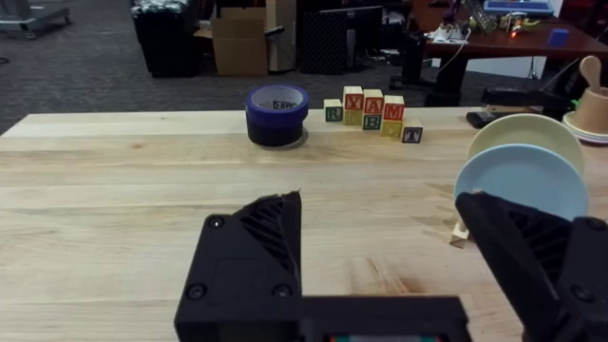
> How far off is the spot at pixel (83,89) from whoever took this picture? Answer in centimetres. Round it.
About 302 cm from the camera.
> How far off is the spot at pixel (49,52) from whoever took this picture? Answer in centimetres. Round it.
Roughly 386 cm from the viewpoint.
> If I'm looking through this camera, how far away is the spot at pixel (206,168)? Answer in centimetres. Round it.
Maybe 51 cm.
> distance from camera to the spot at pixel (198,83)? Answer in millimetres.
It's 3090 mm away.
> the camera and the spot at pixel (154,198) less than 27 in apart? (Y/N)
Y
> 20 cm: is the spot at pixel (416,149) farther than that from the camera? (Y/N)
Y
